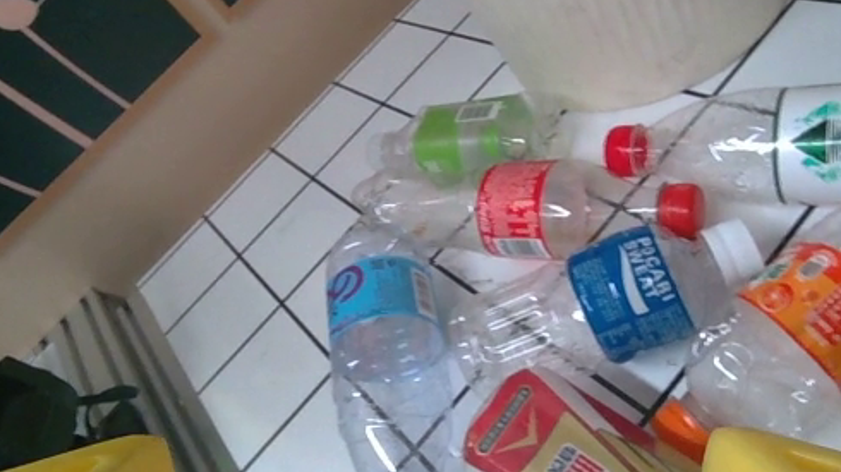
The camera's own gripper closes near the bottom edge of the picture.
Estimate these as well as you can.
remaining fingertip advance to the orange cap seen at (680,429)? (in inches) No need to be exact. Say it as you would aloud.
six inches
How far ahead, along the approach direction, is the blue-labelled bottle seen at (390,369) from the gripper fingers? (in inches) No need to be exact. Say it as you would aloud.
nine inches
From the wrist camera, does the orange cap seen at (680,429) show up left or right of the gripper?
right
Is the blue-labelled bottle seen at (390,369) positioned to the left or right of the gripper in this frame?
left
